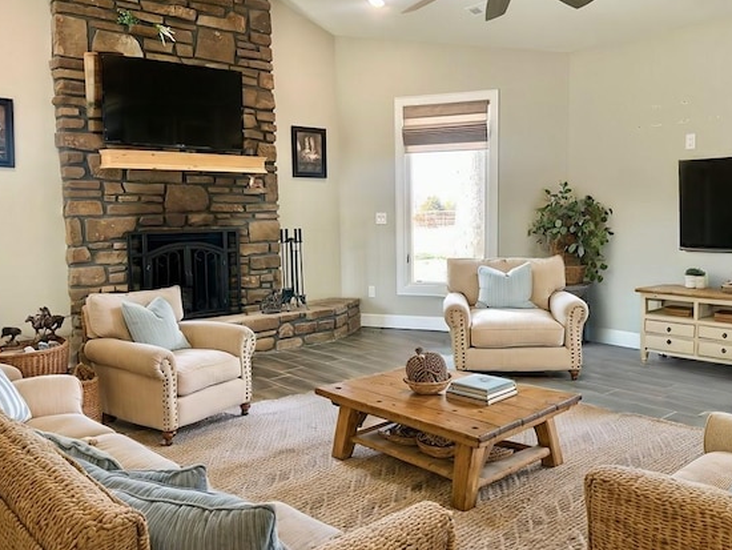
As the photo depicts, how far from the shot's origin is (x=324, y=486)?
2.84 metres

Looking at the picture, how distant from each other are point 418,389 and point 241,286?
3.25 metres

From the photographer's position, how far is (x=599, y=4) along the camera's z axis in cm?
481

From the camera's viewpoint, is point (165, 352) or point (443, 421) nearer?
point (443, 421)

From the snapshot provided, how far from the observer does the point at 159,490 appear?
125 centimetres

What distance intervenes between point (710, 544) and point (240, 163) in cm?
491

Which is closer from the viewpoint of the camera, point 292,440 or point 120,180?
point 292,440

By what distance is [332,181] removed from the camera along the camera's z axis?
21.9 feet

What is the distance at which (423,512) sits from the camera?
4.35ft

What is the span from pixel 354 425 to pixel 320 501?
533 mm

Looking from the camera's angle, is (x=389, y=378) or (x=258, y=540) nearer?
(x=258, y=540)

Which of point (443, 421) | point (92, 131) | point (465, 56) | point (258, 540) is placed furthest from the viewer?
point (465, 56)

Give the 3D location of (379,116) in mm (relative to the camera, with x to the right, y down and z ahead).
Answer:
(151, -1699, 6538)

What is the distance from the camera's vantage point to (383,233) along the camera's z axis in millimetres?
6635

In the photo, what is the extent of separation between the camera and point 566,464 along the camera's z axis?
302cm

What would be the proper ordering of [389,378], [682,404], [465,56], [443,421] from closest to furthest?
[443,421] < [389,378] < [682,404] < [465,56]

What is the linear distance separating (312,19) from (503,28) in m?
1.99

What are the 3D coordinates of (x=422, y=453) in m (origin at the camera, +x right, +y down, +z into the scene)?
(0.27, 0.85, 2.92)

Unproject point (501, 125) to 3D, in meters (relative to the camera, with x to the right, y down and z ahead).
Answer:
(1.35, -1.49, 6.05)

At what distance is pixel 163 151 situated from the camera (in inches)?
201

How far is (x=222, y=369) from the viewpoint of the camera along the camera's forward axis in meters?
3.65

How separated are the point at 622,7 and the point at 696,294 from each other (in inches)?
92.3

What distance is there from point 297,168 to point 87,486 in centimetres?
550
